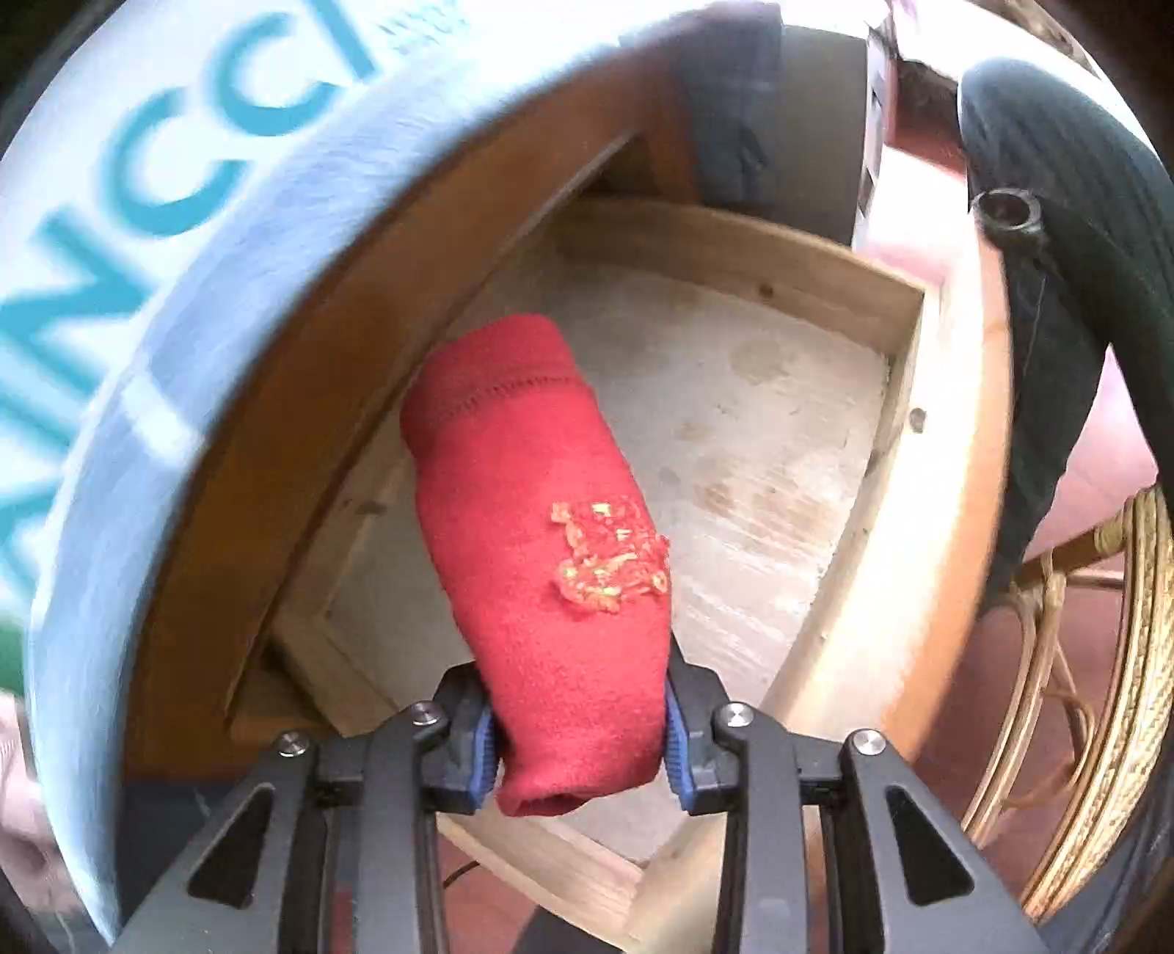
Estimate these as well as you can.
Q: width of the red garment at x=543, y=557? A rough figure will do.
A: about 5 cm
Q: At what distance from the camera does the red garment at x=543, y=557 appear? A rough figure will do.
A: about 9 cm
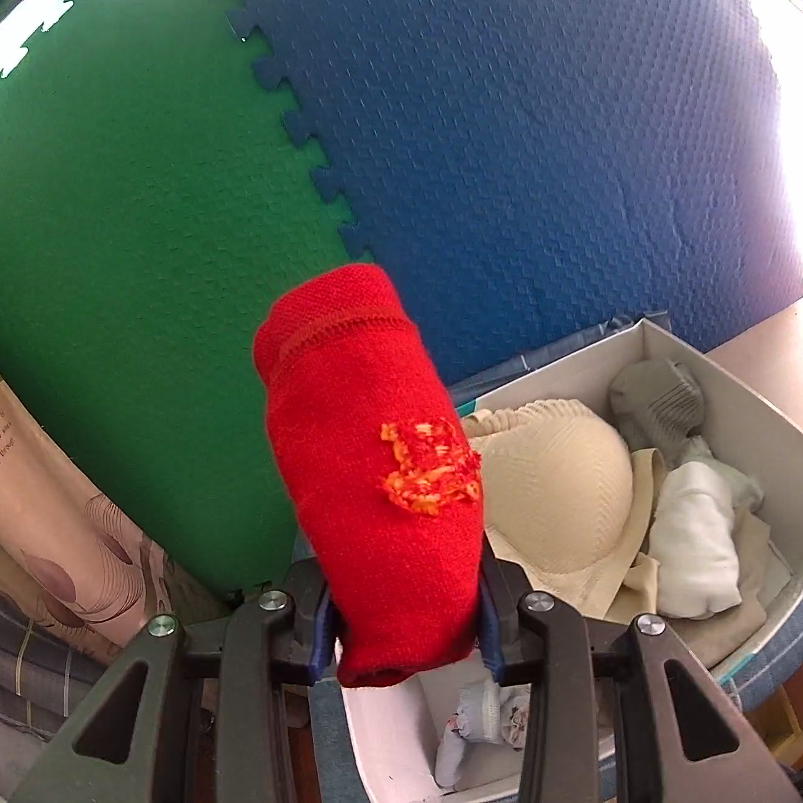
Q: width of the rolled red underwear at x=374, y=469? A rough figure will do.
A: about 5 cm
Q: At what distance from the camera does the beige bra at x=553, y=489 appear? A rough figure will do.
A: about 21 cm
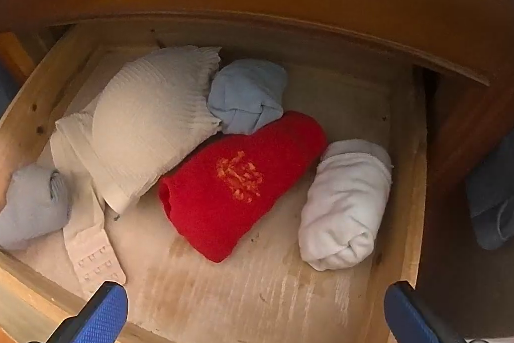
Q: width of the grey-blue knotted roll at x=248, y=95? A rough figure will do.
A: about 5 cm
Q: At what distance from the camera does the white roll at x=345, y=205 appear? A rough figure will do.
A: about 18 cm
